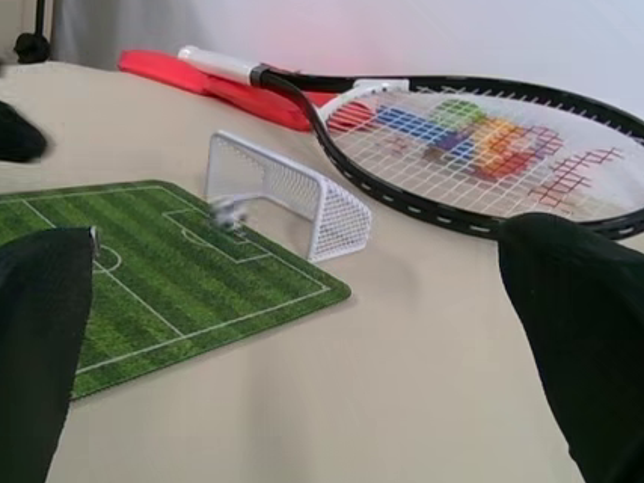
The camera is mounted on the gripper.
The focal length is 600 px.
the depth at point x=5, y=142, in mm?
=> The depth is 288 mm.
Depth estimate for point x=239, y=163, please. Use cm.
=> Close to 43.4 cm.
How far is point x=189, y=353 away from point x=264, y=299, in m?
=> Just about 0.068 m.
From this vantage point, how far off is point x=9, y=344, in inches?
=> I'd say 2.5 in.
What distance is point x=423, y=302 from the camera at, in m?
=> Maybe 0.355 m.
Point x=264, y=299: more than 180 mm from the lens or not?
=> yes
